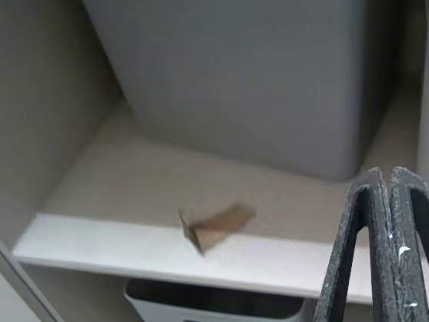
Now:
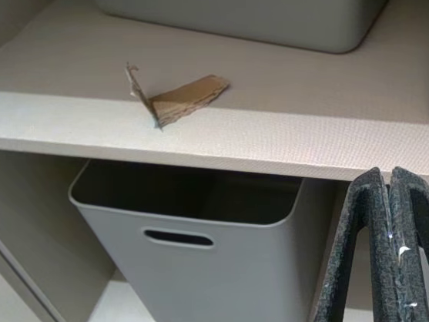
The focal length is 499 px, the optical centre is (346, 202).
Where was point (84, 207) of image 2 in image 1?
[136, 302]
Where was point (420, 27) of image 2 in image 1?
[405, 153]
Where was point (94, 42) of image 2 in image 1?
[143, 168]
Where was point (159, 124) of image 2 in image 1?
[201, 251]
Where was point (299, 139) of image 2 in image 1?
[308, 265]
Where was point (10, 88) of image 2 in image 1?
[81, 214]
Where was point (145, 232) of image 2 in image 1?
[184, 321]
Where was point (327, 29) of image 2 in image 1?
[329, 166]
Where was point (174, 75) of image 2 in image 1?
[209, 201]
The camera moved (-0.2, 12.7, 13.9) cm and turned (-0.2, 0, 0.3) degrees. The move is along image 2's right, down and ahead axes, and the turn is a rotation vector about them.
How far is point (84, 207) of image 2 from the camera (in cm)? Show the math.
Same point in image 1: (136, 302)
Lens distortion: small
With the camera's turn undone = (136, 302) rotated by (0.2, 0, -0.3) degrees = (137, 301)
Parallax in y = 301 - 207 = 94 px
Pixels from centre = 301 - 202 = 99 px
Depth = (focal length · move down - pixels from centre · move ahead) / parallax = (499 · 12.7 - 99 · 13.9) / 94 = (6337.3 - 1376.1) / 94 = 4961.2 / 94 = 52.8 cm
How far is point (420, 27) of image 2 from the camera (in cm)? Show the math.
Same point in image 1: (405, 153)
Lens distortion: small
With the camera's turn undone = (405, 153) rotated by (0.2, 0, -0.3) degrees = (405, 151)
Parallax in y = 151 - 27 = 124 px
Pixels from centre = 151 - 202 = -51 px
Depth = (focal length · move down - pixels from centre · move ahead) / parallax = (499 · 12.7 - (-51) · 13.9) / 124 = (6337.3 - (-708.9)) / 124 = 7046.2 / 124 = 56.8 cm
